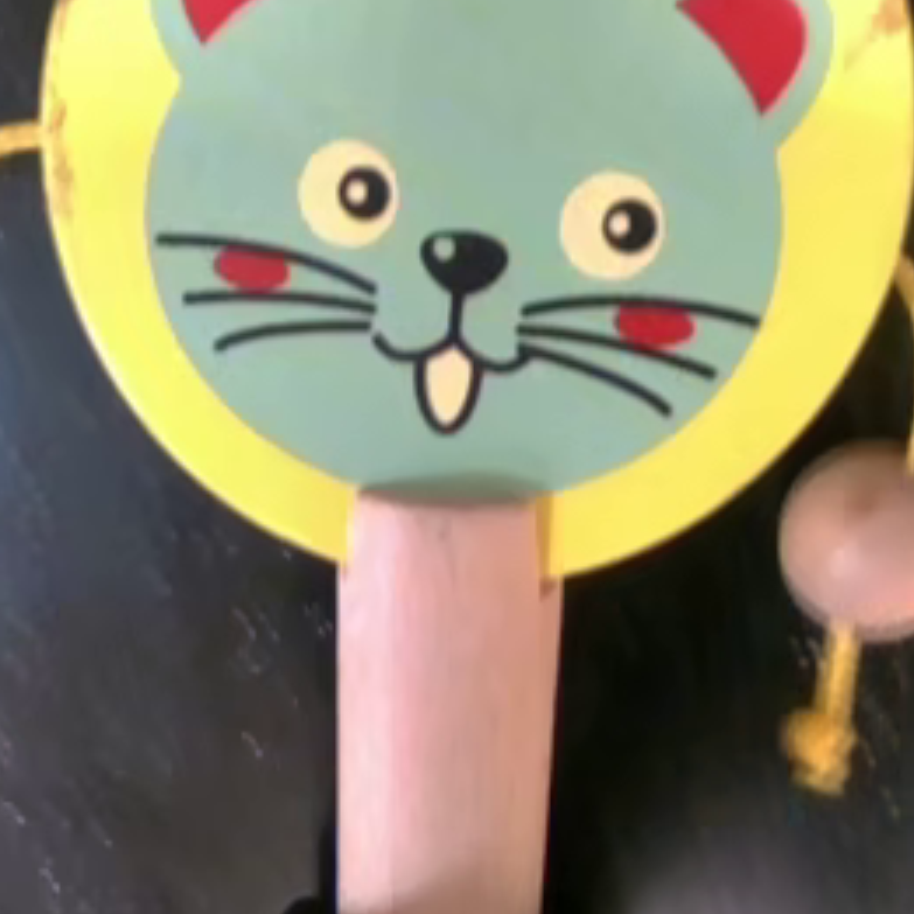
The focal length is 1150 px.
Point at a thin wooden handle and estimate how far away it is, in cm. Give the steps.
Pixel: (446, 593)
Edges: (336, 843), (543, 847)
Apparent span = sqrt((543 - 336)**2 + (847 - 843)**2) = 207 px
Real span ~ 1.4 cm
Distance from the camera = focal length * real span / apparent span = 1150 * 1.4 / 207 = 7.8 cm
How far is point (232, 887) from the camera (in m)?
0.10
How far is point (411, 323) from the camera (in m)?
0.07
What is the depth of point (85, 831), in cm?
10.0
